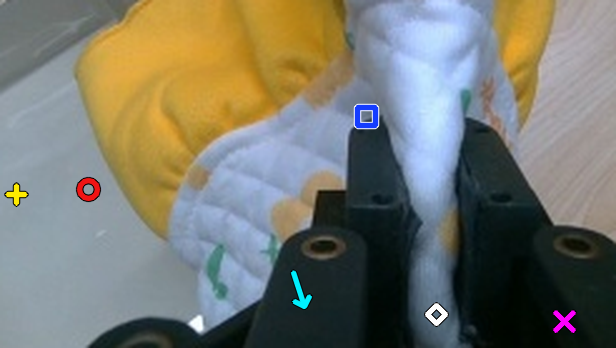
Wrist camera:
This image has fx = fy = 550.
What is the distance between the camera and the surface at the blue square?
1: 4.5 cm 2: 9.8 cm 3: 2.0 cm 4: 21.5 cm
2
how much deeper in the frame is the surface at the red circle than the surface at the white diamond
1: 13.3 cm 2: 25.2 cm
2
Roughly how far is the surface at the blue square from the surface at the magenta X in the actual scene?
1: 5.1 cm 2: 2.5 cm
1
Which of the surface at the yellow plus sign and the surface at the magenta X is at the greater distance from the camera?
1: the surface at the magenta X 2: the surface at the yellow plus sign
2
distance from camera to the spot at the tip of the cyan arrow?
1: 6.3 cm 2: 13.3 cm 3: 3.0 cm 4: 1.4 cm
1
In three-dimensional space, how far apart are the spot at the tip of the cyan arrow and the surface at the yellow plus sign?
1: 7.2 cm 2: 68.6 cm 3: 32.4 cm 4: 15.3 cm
3
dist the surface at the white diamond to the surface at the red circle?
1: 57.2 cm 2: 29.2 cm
2
